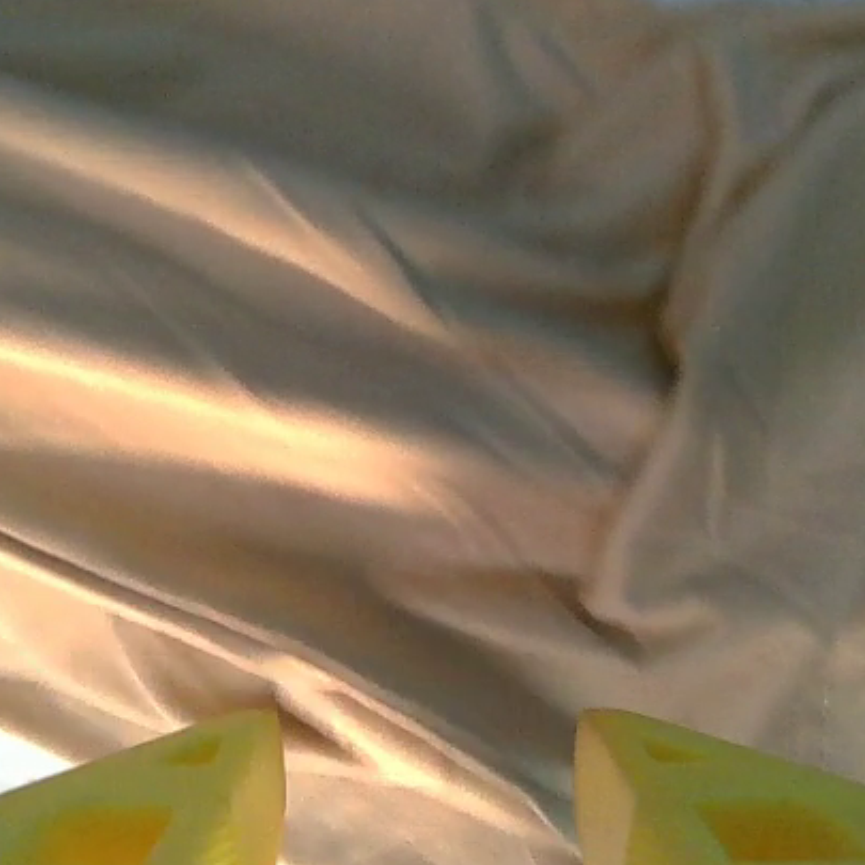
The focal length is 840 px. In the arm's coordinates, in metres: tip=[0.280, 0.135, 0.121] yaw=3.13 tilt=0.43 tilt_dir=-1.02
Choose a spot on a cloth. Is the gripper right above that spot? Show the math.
Cloth: at (438, 353)
Going straight down, the gripper lands at: (532, 544)
Offset right in the picture ~ -0.022 m
Offset up in the picture ~ 0.045 m
Picture right, in the arm's axes = (cos(yaw), sin(yaw)) = (cos(3.13), sin(3.13)) = (-1.000, 0.012)
Picture up, in the arm's axes = (-sin(yaw), cos(yaw)) = (-0.012, -1.000)
Move = offset right * picture right + offset up * picture up = -0.022 * (-1.000, 0.012) + 0.045 * (-0.012, -1.000) = (0.021, -0.045) m
Goal = tip + move = (0.280, 0.135) + (0.021, -0.045) = (0.301, 0.090) m
Distance to move = sqrt(0.021**2 + (-0.045)**2) = 0.050 m
Lined up (within 0.02 m)? 0.050 >= 0.02, so no
